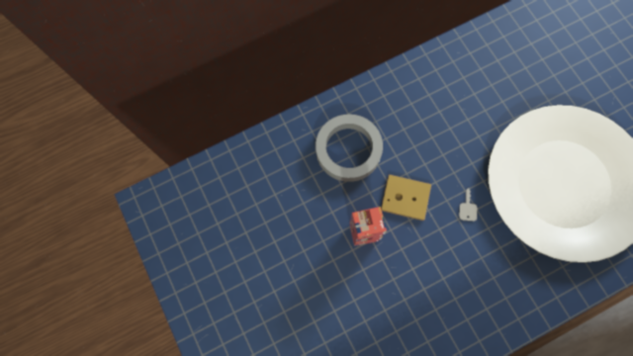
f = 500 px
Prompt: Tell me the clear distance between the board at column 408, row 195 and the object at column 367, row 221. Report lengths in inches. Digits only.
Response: 0.7

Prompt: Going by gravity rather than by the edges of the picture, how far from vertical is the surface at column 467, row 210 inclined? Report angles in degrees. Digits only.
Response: 90

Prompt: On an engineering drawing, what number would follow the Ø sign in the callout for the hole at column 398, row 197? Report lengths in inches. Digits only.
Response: 0.5

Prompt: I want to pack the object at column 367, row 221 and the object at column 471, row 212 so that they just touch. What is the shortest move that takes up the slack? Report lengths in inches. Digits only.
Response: 5.2

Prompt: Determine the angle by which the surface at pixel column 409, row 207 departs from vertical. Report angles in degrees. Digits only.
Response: 89

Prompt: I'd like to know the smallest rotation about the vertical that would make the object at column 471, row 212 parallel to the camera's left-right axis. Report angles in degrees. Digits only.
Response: 84

